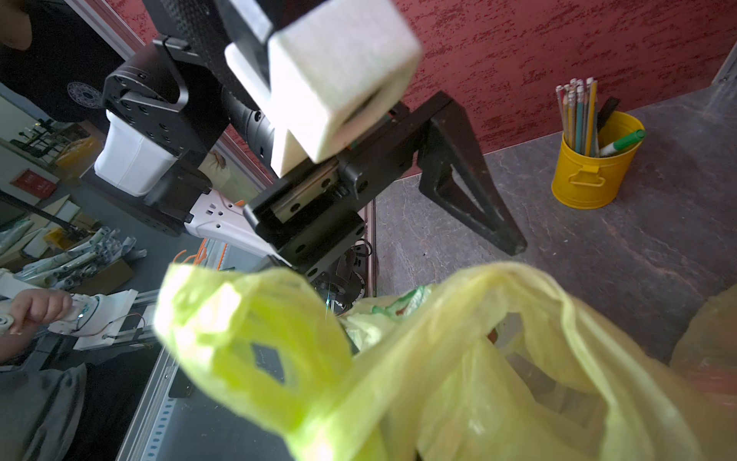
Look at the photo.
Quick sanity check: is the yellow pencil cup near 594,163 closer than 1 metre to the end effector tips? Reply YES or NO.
YES.
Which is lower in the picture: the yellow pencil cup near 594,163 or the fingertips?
The fingertips.
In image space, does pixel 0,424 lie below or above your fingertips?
Below.
